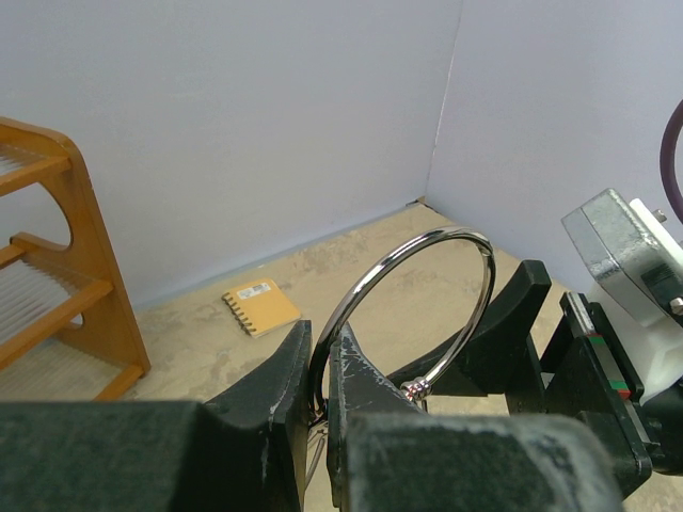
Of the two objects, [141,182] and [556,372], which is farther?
[141,182]

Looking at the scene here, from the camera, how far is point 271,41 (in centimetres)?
57.2

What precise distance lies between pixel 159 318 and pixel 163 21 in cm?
38.7

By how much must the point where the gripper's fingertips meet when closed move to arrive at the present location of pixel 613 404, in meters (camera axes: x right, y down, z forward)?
(0.110, 0.031, 0.008)

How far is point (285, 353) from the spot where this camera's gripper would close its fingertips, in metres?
0.04

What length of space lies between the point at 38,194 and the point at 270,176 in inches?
12.43

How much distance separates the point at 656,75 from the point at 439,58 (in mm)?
361

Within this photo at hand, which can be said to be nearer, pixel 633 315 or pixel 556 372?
pixel 633 315

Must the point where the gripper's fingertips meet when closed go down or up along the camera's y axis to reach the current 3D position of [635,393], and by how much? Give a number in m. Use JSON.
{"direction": "down", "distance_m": 0.028}

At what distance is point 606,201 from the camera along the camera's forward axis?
162 mm

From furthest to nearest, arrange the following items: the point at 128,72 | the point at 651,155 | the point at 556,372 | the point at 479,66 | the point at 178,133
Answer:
the point at 479,66 > the point at 651,155 > the point at 178,133 > the point at 128,72 > the point at 556,372

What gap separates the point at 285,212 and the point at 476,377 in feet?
1.79

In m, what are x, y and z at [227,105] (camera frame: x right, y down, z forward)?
(-0.167, -0.217, 0.578)

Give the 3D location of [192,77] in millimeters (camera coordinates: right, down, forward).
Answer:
(-199, -235, 531)

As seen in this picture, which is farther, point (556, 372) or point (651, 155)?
point (651, 155)

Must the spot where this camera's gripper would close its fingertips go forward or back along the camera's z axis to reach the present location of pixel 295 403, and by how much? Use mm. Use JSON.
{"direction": "back", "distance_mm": 71}

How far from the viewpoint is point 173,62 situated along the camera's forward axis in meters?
0.51

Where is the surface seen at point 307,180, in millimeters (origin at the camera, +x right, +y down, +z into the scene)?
(-69, -140, 738)

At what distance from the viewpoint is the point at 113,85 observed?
1.579 feet

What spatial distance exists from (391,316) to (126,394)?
14.60 inches

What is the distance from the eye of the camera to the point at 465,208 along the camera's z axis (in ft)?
2.95

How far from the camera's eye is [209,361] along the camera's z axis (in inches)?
21.46

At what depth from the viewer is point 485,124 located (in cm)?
80.0

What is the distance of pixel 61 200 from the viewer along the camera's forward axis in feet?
1.23

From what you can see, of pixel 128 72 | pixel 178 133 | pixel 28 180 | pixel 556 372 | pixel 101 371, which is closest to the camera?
pixel 556 372

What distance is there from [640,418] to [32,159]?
0.45 m

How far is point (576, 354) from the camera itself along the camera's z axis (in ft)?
0.61
